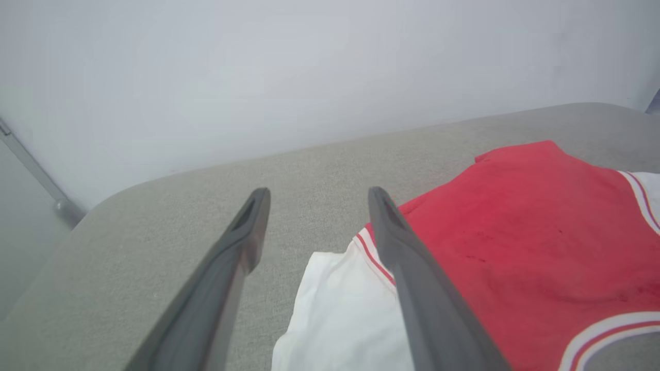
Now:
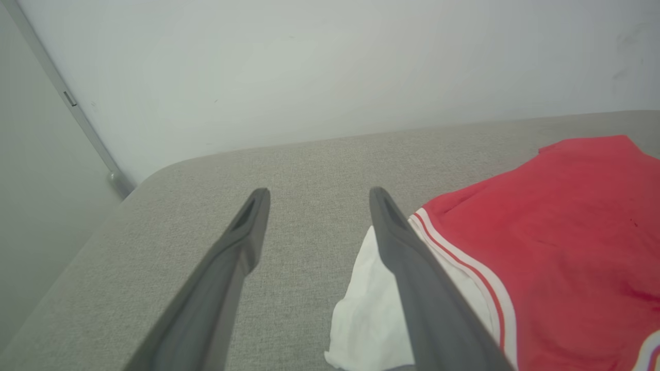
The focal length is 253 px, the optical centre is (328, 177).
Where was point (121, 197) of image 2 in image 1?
[71, 225]
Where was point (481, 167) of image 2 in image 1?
[426, 176]
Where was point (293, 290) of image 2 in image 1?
[237, 329]
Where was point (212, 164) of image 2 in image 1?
[159, 190]
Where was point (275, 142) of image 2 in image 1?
[232, 156]
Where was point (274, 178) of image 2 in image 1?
[223, 203]
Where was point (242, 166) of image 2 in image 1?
[190, 191]
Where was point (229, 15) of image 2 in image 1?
[168, 30]
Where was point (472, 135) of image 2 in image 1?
[420, 142]
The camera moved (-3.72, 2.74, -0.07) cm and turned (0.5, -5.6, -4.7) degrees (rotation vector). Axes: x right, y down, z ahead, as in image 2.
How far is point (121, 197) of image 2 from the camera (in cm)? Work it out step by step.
Match in image 1: (71, 225)
Lens distortion: too large to triangulate
Depth by eye ≈ 70.9 cm
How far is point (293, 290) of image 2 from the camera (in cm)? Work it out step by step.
Match in image 1: (237, 329)
Lens distortion: small
Without the rotation = (237, 329) rotated by (-0.5, 5.6, 4.7) degrees = (252, 320)
Disparity in x = 252 − 293 = -41 px
Pixels from centre = 252 − 328 = -76 px
Depth = (focal length × move right − pixels from centre × move ahead) / disparity = (253 × (-3.72) − (-76) × (-0.07)) / (-41) = (-941.16 − 5.32) / (-41) = -946.48 / (-41) = 23.1 cm
